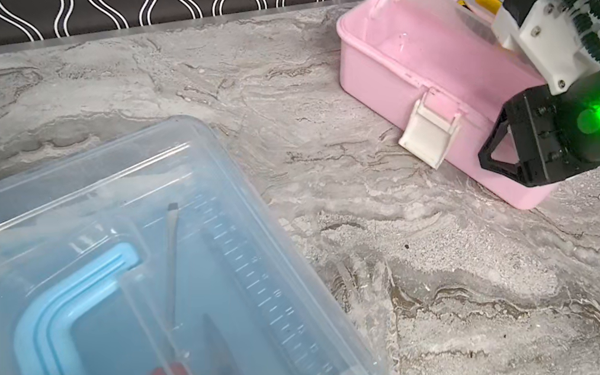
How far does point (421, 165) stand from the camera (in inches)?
14.91

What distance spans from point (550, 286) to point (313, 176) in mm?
234

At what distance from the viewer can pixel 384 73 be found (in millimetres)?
398

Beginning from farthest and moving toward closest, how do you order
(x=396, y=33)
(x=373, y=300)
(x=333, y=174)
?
(x=396, y=33)
(x=333, y=174)
(x=373, y=300)

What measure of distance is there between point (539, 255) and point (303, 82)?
0.965 ft

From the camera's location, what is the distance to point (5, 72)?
0.44 meters

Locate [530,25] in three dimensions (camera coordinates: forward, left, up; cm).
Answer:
(24.5, -15.5, 10.3)

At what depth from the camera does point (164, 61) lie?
0.46m

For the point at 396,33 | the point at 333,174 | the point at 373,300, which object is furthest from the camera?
the point at 396,33

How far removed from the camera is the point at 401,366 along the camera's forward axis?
280 millimetres

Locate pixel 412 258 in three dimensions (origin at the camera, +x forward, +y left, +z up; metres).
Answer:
(0.323, -0.096, -0.056)

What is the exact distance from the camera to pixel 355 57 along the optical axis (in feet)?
1.37

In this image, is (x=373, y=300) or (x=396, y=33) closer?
(x=373, y=300)

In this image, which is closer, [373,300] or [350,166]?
[373,300]

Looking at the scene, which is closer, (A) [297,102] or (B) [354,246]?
(B) [354,246]

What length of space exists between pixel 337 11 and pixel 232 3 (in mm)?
130

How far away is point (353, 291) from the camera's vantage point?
31.0 cm

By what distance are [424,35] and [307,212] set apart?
26.5 cm

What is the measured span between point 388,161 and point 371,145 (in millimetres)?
25

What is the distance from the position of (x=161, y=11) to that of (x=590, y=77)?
463 mm

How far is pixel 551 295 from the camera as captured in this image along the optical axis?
30.7 centimetres

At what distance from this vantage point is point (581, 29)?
21.9 cm

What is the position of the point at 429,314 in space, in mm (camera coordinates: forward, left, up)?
(299, -103, -95)
